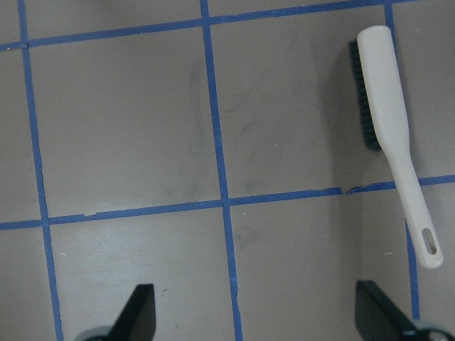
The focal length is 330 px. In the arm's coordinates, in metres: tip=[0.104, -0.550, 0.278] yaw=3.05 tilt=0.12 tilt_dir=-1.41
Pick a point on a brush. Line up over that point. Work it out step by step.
Brush: pixel (373, 60)
Where the gripper would land: (245, 219)
Error right in the image ≈ 0.149 m
Error up in the image ≈ 0.188 m
Image right, in the arm's axes = (cos(yaw), sin(yaw)) = (cos(3.05), sin(3.05)) = (-0.996, 0.091)
Image up, in the arm's axes = (-sin(yaw), cos(yaw)) = (-0.091, -0.996)
Move = error right * image right + error up * image up = 0.149 * (-0.996, 0.091) + 0.188 * (-0.091, -0.996) = (-0.166, -0.174) m
Goal = tip + move = (0.104, -0.550) + (-0.166, -0.174) = (-0.062, -0.724) m
Distance to move = sqrt((-0.166)^2 + (-0.174)^2) = 0.240 m
Lined up before the move (within 0.02 m)? 0.240 >= 0.02, so no
